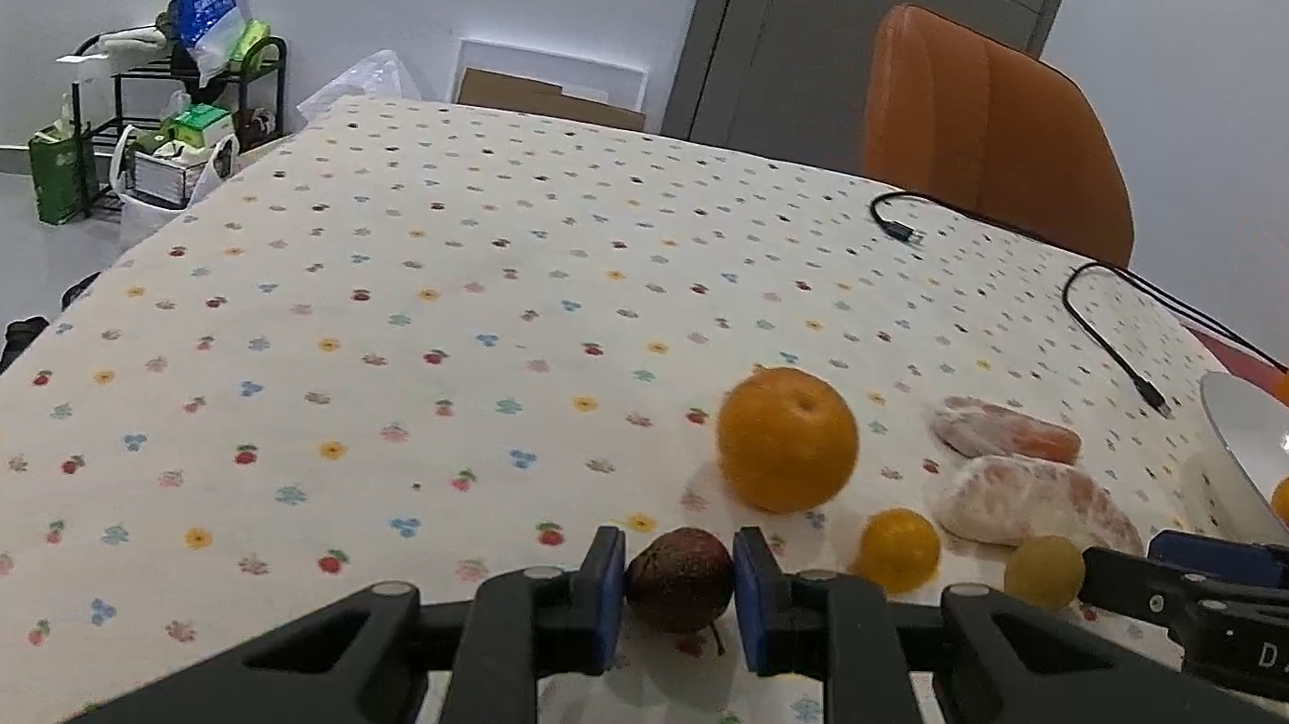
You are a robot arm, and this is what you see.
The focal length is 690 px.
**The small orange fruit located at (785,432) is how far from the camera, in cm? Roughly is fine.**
19 centimetres

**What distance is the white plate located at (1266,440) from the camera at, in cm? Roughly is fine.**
32 centimetres

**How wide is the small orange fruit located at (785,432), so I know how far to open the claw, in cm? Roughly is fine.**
4 centimetres

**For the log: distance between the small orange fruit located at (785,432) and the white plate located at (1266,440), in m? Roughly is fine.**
0.37 metres

